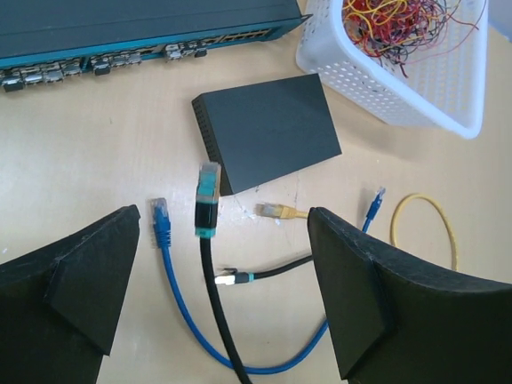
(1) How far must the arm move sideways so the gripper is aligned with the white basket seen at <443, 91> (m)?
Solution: right: 0.284 m
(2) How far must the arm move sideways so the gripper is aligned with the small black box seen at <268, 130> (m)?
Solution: right: 0.039 m
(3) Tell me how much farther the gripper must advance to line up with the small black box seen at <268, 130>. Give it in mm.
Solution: approximately 178 mm
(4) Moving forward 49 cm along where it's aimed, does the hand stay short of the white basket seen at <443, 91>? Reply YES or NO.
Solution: NO
